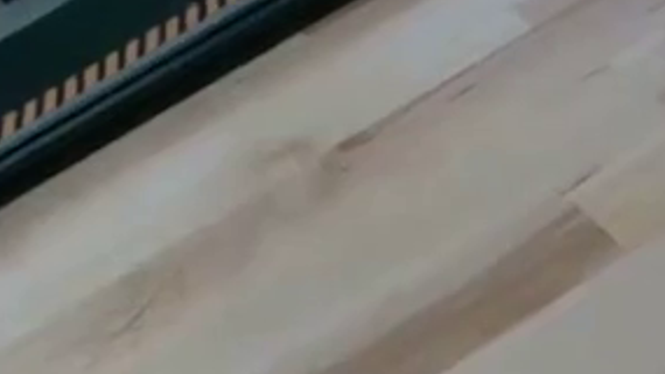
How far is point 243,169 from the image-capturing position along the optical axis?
1.235ft

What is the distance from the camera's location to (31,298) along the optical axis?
0.358m

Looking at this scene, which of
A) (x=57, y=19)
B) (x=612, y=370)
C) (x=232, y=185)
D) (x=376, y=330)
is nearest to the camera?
(x=612, y=370)

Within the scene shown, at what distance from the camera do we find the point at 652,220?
0.289m

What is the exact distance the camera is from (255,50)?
438 millimetres

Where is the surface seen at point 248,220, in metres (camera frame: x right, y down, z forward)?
(-0.039, 0.016, 0.352)

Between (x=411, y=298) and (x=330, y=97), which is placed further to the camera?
(x=330, y=97)

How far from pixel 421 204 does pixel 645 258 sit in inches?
3.69

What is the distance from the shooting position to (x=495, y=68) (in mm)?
374

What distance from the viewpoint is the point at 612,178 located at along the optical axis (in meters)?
0.308

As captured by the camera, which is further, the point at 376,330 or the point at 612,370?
the point at 376,330

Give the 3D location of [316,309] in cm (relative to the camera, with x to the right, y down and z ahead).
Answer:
(-0.7, 5.0, 30.5)

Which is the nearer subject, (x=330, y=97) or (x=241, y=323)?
(x=241, y=323)

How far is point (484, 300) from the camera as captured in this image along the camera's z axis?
0.936ft

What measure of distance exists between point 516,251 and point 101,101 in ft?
0.812

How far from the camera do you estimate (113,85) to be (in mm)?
428

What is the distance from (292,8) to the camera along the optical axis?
0.439 m

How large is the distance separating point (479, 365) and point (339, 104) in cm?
17.0

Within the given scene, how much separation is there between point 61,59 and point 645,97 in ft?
7.677

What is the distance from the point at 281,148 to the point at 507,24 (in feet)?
0.426

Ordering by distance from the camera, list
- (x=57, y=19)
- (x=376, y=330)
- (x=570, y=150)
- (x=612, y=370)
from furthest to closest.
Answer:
(x=57, y=19) > (x=570, y=150) > (x=376, y=330) > (x=612, y=370)

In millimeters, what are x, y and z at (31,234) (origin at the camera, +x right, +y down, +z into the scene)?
(-157, 25, 392)

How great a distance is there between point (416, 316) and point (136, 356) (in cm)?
12.1
